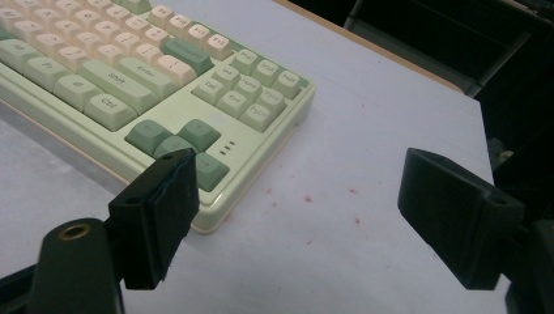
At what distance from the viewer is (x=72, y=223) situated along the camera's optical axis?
2.56 inches

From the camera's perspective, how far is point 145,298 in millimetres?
127

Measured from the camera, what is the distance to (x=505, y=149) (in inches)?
68.47

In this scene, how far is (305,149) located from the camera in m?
0.229

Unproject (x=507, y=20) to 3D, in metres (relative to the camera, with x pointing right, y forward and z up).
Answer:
(0.786, 0.959, 0.464)

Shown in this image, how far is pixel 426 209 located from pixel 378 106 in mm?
247

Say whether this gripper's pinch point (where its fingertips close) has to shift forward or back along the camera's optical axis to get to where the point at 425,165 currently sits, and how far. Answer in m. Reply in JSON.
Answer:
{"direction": "back", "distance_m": 0.026}

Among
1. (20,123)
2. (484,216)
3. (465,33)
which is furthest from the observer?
(465,33)

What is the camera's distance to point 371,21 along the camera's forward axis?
59.29 inches

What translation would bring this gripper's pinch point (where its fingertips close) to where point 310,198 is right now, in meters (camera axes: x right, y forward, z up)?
(0.015, 0.084, -0.022)

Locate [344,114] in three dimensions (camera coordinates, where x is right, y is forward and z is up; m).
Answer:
(0.067, 0.282, 0.042)

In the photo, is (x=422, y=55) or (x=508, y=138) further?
(x=508, y=138)

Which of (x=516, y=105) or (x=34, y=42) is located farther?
(x=516, y=105)

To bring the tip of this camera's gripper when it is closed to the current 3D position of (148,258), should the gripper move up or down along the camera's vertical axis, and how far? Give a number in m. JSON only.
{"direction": "down", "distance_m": 0.017}

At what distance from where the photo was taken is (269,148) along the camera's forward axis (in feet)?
0.609

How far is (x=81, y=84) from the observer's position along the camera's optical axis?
164 millimetres

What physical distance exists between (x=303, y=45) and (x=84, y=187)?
0.985 ft

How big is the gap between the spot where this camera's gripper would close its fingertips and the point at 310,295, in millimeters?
78

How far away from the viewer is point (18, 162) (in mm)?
152

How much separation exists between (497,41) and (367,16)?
1.994 ft

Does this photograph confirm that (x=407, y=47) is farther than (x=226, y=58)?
Yes

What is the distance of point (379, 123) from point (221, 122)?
0.177 metres

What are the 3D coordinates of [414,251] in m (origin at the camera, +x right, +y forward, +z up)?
(0.094, 0.193, -0.065)

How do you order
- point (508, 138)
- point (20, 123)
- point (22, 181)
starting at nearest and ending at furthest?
point (22, 181) → point (20, 123) → point (508, 138)

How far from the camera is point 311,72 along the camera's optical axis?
0.321 m

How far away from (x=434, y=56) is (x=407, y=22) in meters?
0.225

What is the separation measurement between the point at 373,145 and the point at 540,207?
1223 mm
